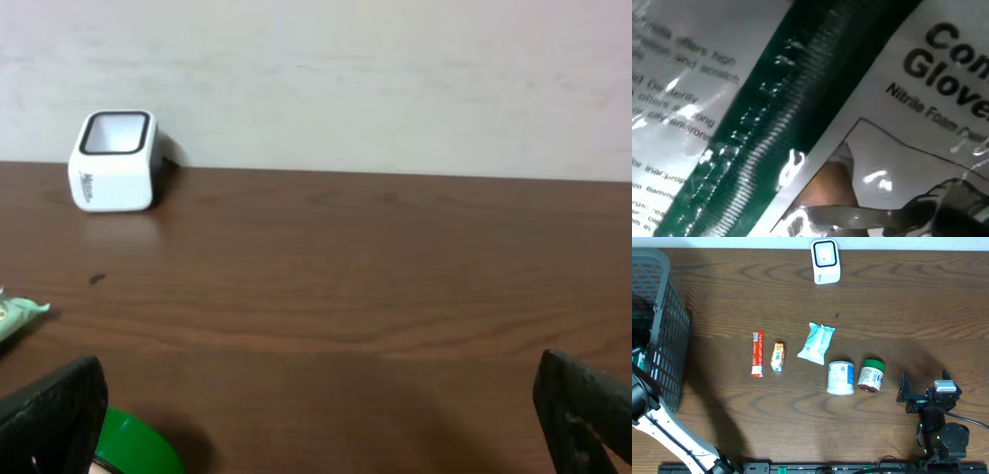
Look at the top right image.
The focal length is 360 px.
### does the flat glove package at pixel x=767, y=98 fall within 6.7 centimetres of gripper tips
yes

